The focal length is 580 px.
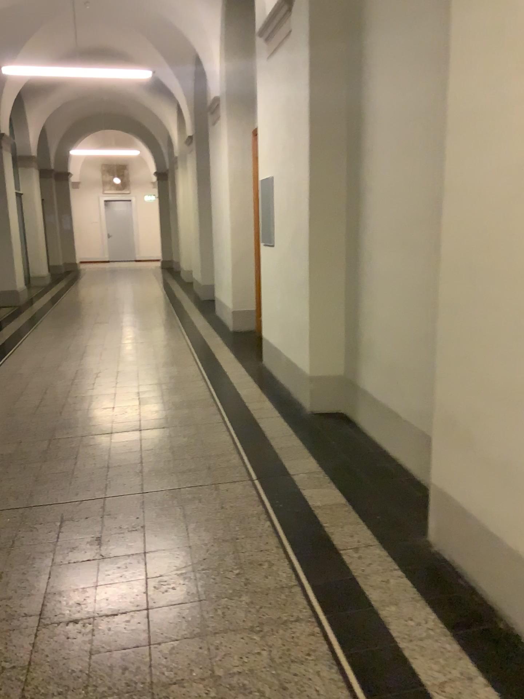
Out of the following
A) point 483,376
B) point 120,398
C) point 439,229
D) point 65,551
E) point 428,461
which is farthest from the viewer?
point 120,398

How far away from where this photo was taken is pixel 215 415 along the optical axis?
14.2 ft

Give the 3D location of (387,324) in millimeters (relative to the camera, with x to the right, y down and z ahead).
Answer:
(785, -104, 3592)

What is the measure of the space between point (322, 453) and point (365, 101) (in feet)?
7.45

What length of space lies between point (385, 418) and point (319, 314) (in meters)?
0.96

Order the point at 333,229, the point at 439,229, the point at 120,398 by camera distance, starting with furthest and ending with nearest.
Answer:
the point at 120,398 → the point at 333,229 → the point at 439,229

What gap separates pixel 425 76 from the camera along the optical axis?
2.91 m

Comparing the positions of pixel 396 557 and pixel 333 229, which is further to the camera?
pixel 333 229

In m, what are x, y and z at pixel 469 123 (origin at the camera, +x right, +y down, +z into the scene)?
(0.76, -0.80, 2.12)

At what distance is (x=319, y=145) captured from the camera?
13.2 feet

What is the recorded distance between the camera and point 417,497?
3053 millimetres

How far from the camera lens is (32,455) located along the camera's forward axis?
3697mm

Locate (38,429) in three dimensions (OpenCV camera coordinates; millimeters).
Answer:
(-1601, 625, 4172)

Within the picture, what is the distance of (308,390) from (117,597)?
2502 millimetres

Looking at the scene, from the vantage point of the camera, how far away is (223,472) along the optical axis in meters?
3.39

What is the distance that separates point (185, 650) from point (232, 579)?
16.4 inches

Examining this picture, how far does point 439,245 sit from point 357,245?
1.80 m

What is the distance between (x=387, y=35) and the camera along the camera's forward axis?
10.9 ft

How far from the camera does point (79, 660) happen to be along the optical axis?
1.96m

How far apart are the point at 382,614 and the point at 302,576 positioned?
37 centimetres

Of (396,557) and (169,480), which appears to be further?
(169,480)

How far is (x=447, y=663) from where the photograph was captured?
1.90m
